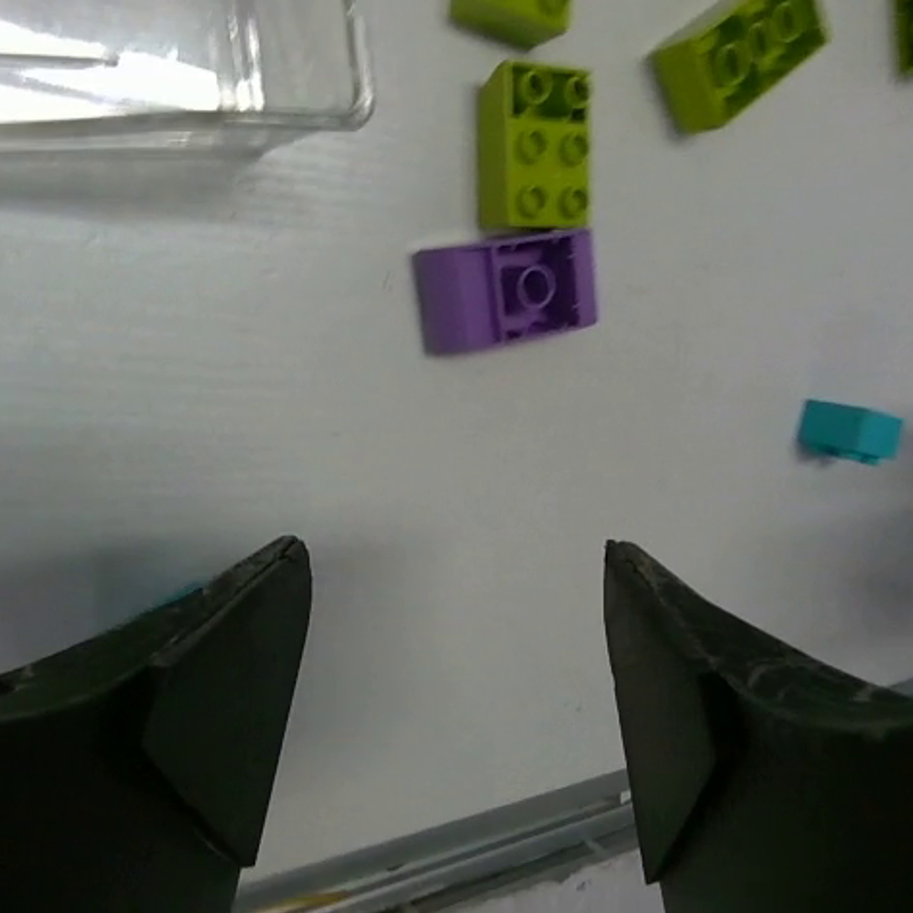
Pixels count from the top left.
If this photo were turned upside down, would the lime brick at pixel column 530, row 105 show up to the left or right of the teal-blue lego at pixel column 854, row 434? Right
Slicing the image top to bottom at a point between the purple lego at pixel column 498, row 291 and the teal-blue lego at pixel column 854, row 434, would the purple lego at pixel column 498, row 291 be in the left or right half? Left
Suppose a lens blur is added that grows stronger with distance from the camera. Which of the lime brick at pixel column 530, row 105 or the teal-blue lego at pixel column 854, row 434 would be more blurred? The teal-blue lego
